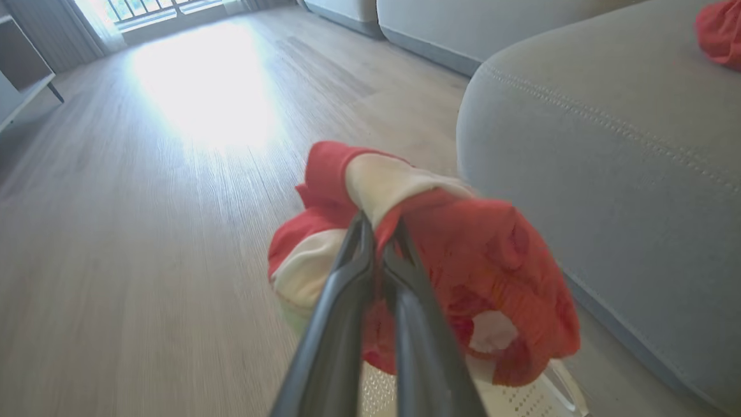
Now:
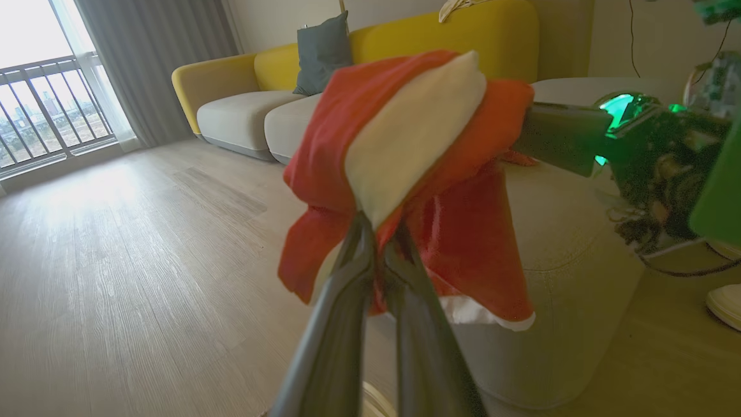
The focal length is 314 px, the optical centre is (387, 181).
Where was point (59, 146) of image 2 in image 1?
[170, 3]
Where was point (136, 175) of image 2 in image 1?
[240, 39]
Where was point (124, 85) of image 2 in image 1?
out of view
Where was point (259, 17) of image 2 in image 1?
out of view
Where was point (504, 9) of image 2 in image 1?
out of view
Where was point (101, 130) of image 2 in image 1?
out of view
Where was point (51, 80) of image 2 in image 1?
out of view
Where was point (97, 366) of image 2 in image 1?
[212, 223]
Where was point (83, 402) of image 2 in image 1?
[199, 255]
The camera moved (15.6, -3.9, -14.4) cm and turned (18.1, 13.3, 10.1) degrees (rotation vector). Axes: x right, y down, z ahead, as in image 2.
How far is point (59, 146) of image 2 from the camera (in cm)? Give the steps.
Match in image 1: (170, 3)
Lens distortion: too large to triangulate
Estimated depth: about 247.9 cm
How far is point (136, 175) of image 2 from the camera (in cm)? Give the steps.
Match in image 1: (240, 39)
Lens distortion: small
With the camera's turn undone = (240, 39) rotated by (-18.1, -13.3, -10.1) degrees = (139, 170)
Disparity in y = 170 - 175 = -5 px, too small to triangulate
Estimated depth: about 214.8 cm
